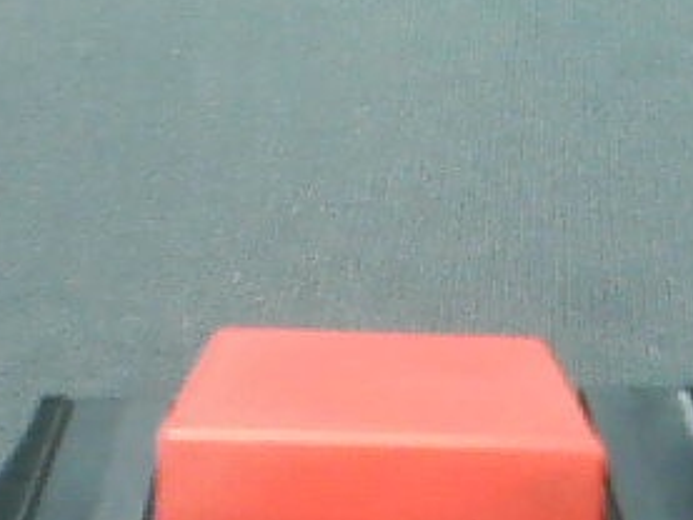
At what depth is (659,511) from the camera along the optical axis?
9.5 centimetres

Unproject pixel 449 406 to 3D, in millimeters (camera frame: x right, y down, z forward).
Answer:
(8, 12, 102)

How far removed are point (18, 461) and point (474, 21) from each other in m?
0.57

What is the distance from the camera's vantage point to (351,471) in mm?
96

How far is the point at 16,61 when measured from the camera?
2.096 feet

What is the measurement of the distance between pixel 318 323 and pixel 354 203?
0.08 m

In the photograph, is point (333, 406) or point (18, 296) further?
point (18, 296)

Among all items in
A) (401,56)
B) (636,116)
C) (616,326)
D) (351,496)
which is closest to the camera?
(351,496)

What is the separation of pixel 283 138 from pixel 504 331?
0.16 m

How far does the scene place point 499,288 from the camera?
0.49 m

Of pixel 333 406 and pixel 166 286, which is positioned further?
pixel 166 286

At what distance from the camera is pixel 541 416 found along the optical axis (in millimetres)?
100

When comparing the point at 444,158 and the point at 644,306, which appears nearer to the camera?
the point at 644,306

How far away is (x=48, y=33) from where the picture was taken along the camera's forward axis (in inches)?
26.01

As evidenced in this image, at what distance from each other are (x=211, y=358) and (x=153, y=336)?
0.37 m

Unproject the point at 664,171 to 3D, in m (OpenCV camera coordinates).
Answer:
(0.140, -0.039, 0.544)

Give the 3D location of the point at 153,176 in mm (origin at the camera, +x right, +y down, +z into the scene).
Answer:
(-86, -38, 555)

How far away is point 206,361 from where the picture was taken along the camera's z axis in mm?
113

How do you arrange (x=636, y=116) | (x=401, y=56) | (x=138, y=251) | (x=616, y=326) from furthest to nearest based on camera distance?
(x=401, y=56), (x=636, y=116), (x=138, y=251), (x=616, y=326)

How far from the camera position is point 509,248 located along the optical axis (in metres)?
0.51

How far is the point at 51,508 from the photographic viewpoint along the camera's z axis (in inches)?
3.85

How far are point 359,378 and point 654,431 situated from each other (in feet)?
0.08
